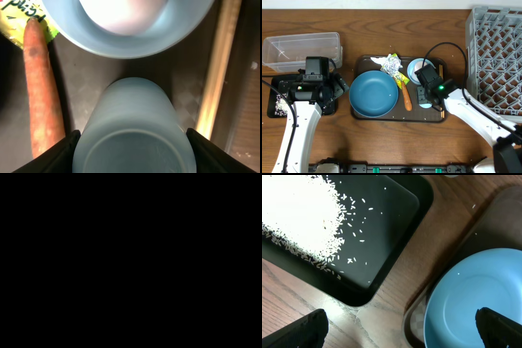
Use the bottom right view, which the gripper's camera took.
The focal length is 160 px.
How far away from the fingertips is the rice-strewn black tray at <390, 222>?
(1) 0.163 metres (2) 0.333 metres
1
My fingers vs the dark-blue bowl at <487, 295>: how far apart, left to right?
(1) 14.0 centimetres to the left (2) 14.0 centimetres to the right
2
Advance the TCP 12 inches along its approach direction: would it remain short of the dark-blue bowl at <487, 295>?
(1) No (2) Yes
1
